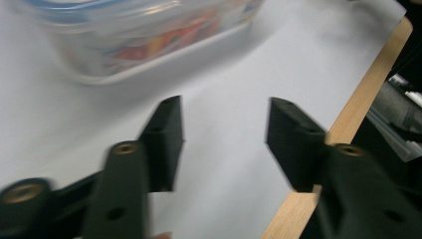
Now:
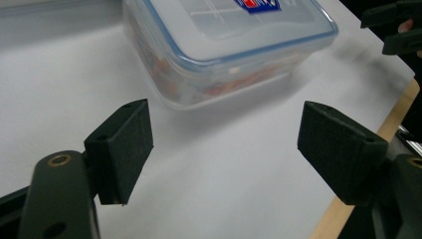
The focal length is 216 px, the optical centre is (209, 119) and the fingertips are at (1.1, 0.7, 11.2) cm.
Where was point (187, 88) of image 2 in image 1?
[87, 52]
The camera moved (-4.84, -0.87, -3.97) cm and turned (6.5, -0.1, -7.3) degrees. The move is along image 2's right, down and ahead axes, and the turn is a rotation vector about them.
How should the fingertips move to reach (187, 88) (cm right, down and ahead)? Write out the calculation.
Same point in image 1: (87, 52)
Lens distortion: small
Without the rotation = (87, 52) rotated by (-6.5, 0.1, 7.3) degrees = (99, 64)
Parallax in x = 99 - 187 = -88 px
Pixels from centre = 99 - 209 = -110 px
Depth = (focal length × move right - pixels from centre × move ahead) / parallax = (216 × (-4.84) - (-110) × (-3.97)) / (-88) = (-1045.44 - 436.7) / (-88) = -1482.14 / (-88) = 16.8 cm
Right of the camera = (x - centre x) × depth / focal length = (187 - 209) × 16.8 / 216 = -1.7 cm
Down from the camera = (y - centre y) × depth / focal length = (88 - 119) × 16.8 / 216 = -2.4 cm
Offset = (right, down, depth) - fingertips = (-1.7, -2.4, 16.8) - (1.1, 0.7, 11.2) = (-2.8, -3.1, 5.6) cm
Between the fingers? no
